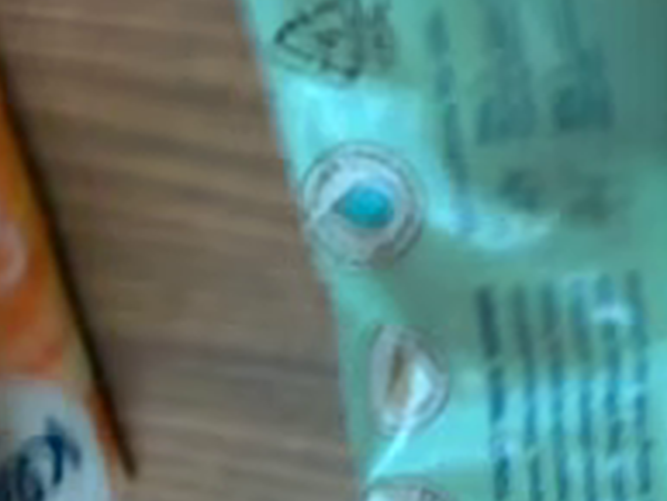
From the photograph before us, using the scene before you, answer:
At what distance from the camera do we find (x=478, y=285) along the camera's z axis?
0.11m

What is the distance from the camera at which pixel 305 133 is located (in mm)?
113

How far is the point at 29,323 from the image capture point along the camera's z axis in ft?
0.50

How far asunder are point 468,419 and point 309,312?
0.04 m

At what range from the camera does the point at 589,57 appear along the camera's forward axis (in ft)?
0.34

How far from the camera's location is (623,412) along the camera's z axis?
111mm

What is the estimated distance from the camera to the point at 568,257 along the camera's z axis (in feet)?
0.35

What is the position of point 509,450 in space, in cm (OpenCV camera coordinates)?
(1.9, 2.1, 11.6)

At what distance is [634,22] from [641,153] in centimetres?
1.2

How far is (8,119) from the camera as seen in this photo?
155 mm

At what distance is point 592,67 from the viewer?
102 mm

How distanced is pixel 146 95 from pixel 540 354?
6.4 cm

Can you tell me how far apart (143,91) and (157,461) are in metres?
0.05

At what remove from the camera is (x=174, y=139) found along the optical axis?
14.8 cm

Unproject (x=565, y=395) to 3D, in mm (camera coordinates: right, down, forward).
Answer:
(24, 15, 112)

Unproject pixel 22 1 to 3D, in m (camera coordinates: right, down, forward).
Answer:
(-0.037, -0.031, 0.149)

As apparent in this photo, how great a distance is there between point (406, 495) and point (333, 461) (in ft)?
0.12
